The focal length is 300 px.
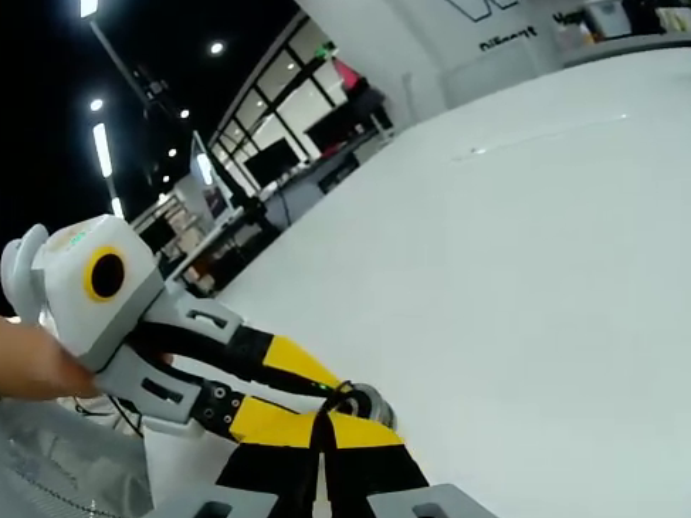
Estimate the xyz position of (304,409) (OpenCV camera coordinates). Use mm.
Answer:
(-27, 102, 184)

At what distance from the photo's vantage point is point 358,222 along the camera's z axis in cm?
45.8

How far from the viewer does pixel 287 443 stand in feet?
0.243

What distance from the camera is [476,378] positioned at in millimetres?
135

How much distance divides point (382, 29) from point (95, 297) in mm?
2416

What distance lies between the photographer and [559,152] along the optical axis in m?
0.261

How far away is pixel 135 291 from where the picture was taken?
12.7cm

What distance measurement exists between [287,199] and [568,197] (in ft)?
6.672

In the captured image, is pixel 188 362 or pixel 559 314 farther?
pixel 188 362

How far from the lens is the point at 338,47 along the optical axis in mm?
2014

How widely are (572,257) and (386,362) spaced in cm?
14.0

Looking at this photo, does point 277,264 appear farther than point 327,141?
No

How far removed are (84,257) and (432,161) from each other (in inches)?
20.88

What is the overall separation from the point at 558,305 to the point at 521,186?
16.7 centimetres

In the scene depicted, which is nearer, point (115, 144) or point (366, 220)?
point (366, 220)

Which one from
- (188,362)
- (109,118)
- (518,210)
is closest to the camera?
(518,210)

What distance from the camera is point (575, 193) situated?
0.194 metres

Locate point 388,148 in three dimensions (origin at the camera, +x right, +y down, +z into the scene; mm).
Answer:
(146, -369, 951)

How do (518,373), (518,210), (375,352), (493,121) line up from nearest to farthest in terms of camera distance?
(518,373)
(375,352)
(518,210)
(493,121)

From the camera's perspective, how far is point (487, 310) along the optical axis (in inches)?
6.63

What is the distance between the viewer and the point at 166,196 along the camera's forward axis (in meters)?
4.101

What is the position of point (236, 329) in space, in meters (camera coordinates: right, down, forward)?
(-0.060, 0.040, 0.156)

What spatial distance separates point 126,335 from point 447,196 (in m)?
0.346
